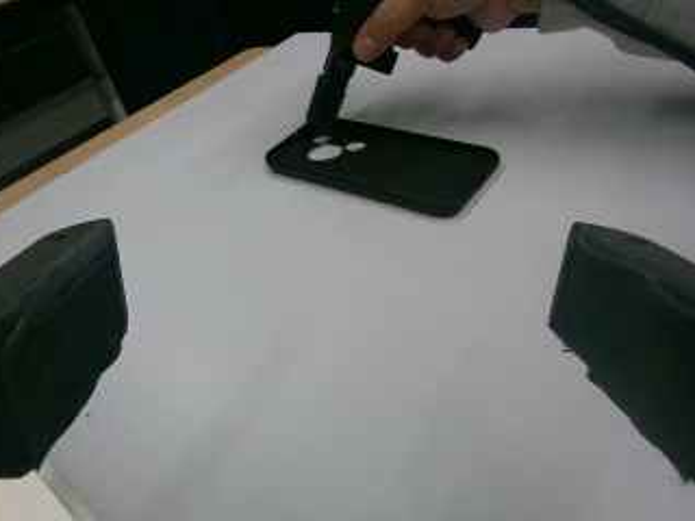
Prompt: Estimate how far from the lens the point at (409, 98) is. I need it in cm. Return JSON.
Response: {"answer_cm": 45.3}

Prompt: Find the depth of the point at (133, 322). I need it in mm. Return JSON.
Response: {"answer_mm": 267}

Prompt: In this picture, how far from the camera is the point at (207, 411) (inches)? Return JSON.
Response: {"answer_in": 8.5}

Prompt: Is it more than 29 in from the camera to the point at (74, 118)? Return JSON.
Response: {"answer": true}

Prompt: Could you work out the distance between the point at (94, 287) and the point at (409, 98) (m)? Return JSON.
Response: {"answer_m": 0.419}

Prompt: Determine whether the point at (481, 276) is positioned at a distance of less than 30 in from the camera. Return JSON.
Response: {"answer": true}

